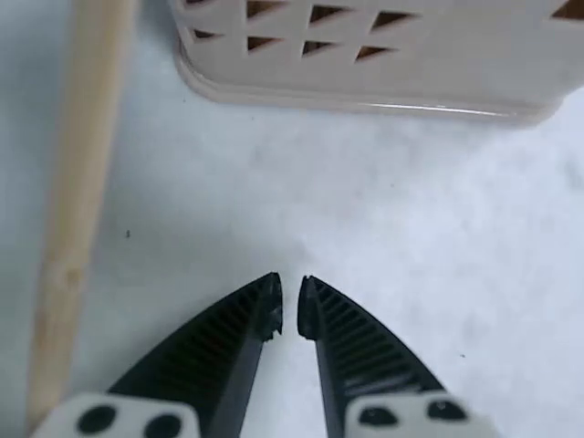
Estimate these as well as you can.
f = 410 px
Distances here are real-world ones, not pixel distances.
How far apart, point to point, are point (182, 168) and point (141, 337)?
6.8 centimetres.
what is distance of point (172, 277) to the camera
16.2 centimetres.
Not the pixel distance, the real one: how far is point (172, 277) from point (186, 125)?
6.3 centimetres.
